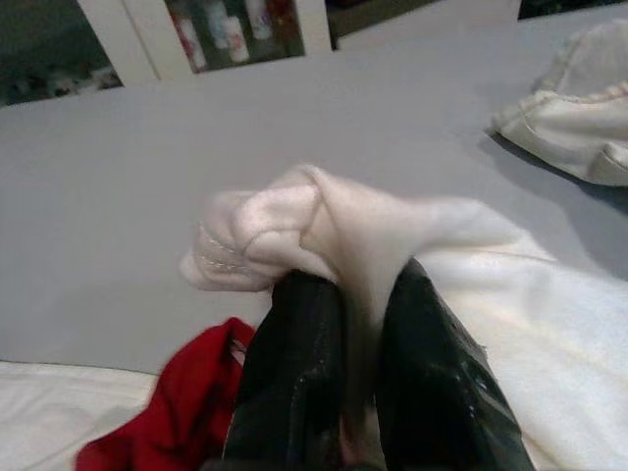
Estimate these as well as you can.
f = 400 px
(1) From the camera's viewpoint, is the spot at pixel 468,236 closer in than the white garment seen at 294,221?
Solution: No
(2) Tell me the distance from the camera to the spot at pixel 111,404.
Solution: ~20.7 centimetres
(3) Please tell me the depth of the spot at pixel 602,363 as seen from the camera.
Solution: ~10.4 centimetres
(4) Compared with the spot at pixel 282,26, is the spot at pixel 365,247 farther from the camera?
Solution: No
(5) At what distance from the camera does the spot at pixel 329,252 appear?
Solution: ~7.5 centimetres
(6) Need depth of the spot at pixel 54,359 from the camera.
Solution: ~24.1 centimetres
